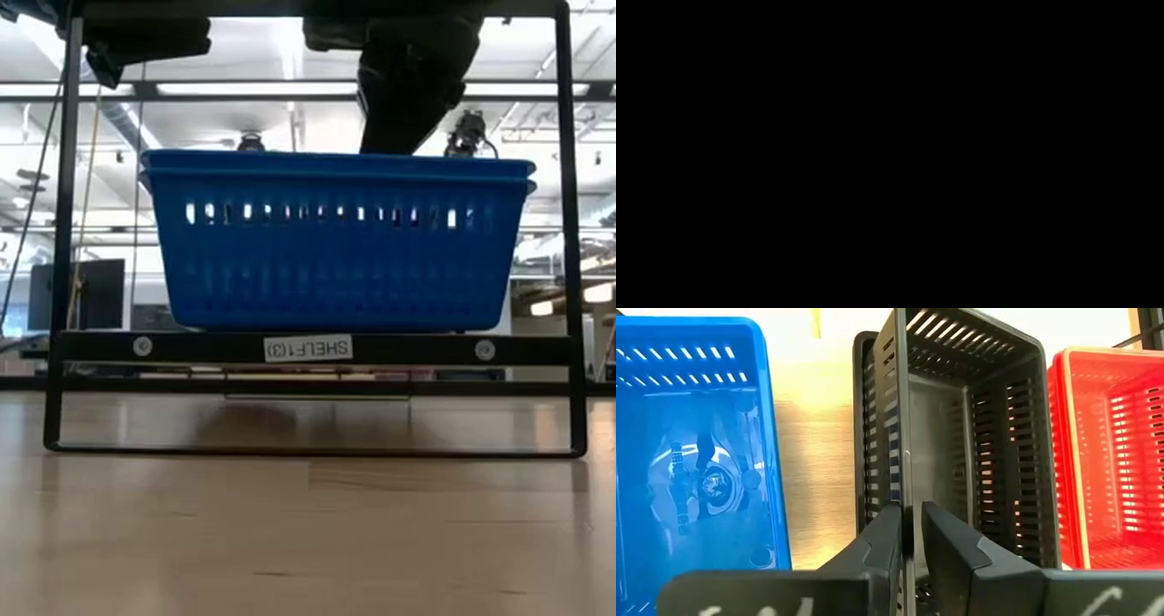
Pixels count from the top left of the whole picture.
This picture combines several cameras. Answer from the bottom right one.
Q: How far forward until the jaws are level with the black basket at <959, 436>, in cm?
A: 11.3
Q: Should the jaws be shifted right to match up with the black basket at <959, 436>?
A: Yes.
